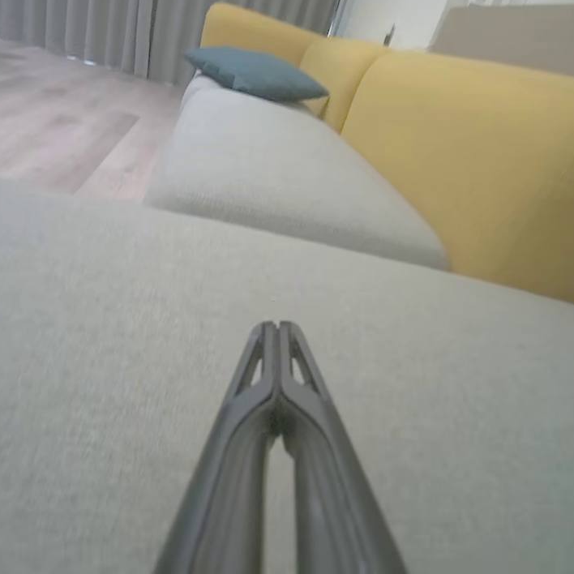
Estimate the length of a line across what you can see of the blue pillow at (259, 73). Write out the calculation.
Real span: about 63.2 cm
Edges: (186, 53), (327, 93)
Apparent span = sqrt((327 - 186)^2 + (93 - 53)^2) = 147 px
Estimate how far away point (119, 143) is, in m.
1.72
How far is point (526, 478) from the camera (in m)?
0.25
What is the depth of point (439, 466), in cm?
24.0
